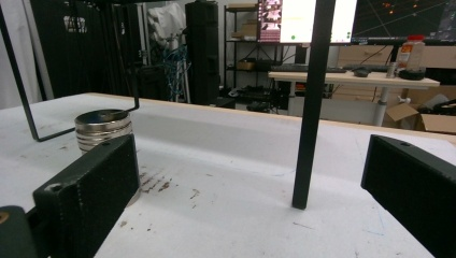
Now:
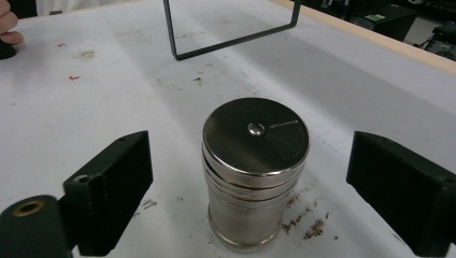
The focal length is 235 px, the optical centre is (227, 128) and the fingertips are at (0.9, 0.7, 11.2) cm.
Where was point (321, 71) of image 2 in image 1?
[160, 125]
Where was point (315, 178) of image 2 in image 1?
[162, 168]
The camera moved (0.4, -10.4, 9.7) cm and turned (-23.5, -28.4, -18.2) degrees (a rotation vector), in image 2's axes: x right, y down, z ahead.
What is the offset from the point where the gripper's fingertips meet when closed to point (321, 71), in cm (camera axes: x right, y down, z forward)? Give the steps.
Same point in image 1: (160, 125)
Lens distortion: small
Corrected for the turn = (160, 125) rotated by (23.5, 28.4, 18.2) degrees = (300, 19)
Disparity in y = 19 - 71 = -52 px
Pixels from centre = 19 - 128 = -109 px
Depth = (focal length * move down - pixels from centre * move ahead) / disparity = (235 * (-10.4) - (-109) * 9.7) / (-52) = (-2444 - (-1057.3)) / (-52) = -1386.7 / (-52) = 26.7 cm
Right of the camera = (x - centre x) * depth / focal length = (321 - 227) * 26.7 / 235 = 10.7 cm
Down from the camera = (y - centre y) * depth / focal length = (71 - 128) * 26.7 / 235 = -6.5 cm
Offset = (right, down, depth) - fingertips = (10.7, -6.5, 26.7) - (0.9, 0.7, 11.2) = (9.8, -7.2, 15.5) cm
Would closing now pinch that exact spot? no
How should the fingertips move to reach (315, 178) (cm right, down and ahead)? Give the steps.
Same point in image 1: (162, 168)
Lens distortion: small
Corrected for the turn = (162, 168) rotated by (23.5, 28.4, 18.2) degrees = (287, 66)
Disparity in y = 66 - 178 = -112 px
Pixels from centre = 66 - 128 = -62 px
Depth = (focal length * move down - pixels from centre * move ahead) / disparity = (235 * (-10.4) - (-62) * 9.7) / (-112) = (-2444 - (-601.4)) / (-112) = -1842.6 / (-112) = 16.5 cm
Right of the camera = (x - centre x) * depth / focal length = (315 - 227) * 16.5 / 235 = 6.2 cm
Down from the camera = (y - centre y) * depth / focal length = (178 - 128) * 16.5 / 235 = 3.5 cm
Offset = (right, down, depth) - fingertips = (6.2, 3.5, 16.5) - (0.9, 0.7, 11.2) = (5.3, 2.8, 5.3) cm
Would closing now pinch that exact spot? no
